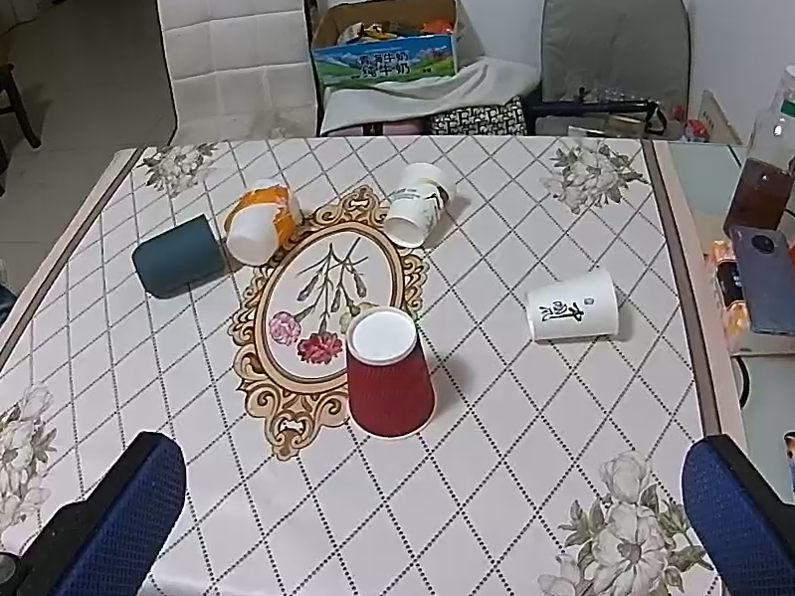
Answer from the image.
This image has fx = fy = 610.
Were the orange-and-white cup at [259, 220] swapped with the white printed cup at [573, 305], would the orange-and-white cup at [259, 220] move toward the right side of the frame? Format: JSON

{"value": "yes"}

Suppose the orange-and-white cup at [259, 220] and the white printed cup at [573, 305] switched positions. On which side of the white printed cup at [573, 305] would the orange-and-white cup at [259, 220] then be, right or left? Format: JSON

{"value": "right"}

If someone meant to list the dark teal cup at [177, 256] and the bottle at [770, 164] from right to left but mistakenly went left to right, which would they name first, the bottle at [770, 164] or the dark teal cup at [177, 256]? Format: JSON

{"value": "the dark teal cup"}

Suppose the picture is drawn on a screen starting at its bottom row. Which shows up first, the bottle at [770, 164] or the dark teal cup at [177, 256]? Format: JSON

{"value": "the dark teal cup"}

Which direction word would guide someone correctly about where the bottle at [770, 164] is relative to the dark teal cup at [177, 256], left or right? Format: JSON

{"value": "right"}

